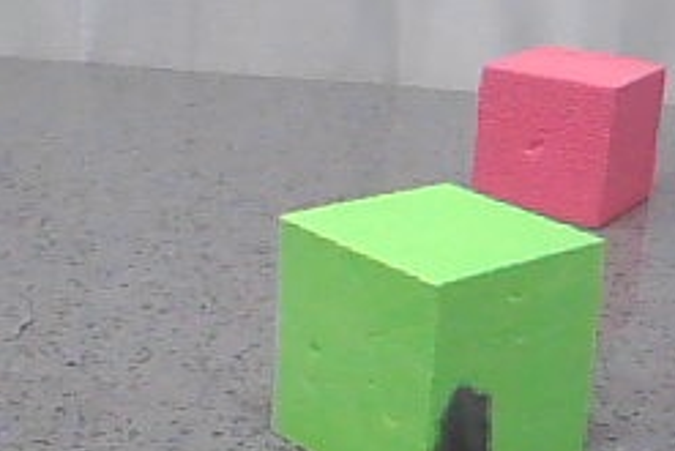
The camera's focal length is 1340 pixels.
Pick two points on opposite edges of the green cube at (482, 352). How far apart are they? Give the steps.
True span ≈ 8.3 cm
Edge pixels: (278, 345), (597, 357)
Apparent span = √((597 - 278)² + (357 - 345)²) = 319 px
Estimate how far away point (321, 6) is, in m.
0.77
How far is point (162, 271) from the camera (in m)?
0.47
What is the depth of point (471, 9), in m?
0.77
